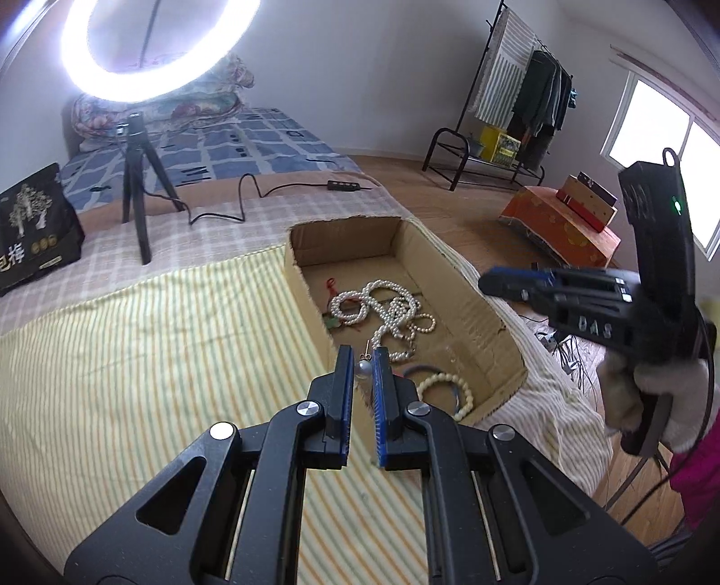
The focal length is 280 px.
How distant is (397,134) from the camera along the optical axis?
182.4cm

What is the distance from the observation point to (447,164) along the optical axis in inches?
83.66

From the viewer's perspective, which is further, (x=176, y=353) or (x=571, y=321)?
(x=176, y=353)

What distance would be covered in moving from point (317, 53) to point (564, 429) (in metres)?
1.814

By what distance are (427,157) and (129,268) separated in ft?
6.491

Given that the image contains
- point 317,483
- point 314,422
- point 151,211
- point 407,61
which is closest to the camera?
point 314,422

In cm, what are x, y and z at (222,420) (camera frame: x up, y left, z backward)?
(-11.2, 11.4, -18.9)

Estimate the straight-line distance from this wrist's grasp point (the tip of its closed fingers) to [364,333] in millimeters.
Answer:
159

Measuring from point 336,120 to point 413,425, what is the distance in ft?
6.027

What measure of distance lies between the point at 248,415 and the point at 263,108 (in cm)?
156.0

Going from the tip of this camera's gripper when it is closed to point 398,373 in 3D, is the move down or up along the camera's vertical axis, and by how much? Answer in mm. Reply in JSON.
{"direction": "down", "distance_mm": 52}

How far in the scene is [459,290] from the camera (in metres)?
0.307

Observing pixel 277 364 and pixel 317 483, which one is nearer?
pixel 317 483

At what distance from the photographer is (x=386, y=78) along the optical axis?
4.750 ft

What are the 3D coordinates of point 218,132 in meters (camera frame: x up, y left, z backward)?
(0.525, 0.495, -0.767)

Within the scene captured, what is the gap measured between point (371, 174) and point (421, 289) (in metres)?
1.390

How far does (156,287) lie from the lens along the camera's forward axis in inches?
10.17

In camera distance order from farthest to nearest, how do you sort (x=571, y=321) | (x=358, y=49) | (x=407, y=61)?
(x=407, y=61) > (x=358, y=49) > (x=571, y=321)

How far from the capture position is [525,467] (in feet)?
0.172

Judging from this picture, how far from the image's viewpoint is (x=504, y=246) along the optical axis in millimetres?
1315

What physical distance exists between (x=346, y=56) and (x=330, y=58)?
101mm

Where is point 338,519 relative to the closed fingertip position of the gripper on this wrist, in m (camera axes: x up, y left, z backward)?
(-0.143, 0.017, -0.023)

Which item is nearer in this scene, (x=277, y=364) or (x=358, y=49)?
(x=277, y=364)

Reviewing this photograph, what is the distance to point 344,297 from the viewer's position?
300 millimetres

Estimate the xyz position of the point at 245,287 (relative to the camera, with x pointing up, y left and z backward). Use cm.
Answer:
(-0.4, 13.1, -29.8)

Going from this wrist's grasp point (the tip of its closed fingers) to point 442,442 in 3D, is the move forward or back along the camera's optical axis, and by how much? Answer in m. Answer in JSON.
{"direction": "back", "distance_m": 0.067}

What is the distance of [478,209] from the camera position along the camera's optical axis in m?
1.602
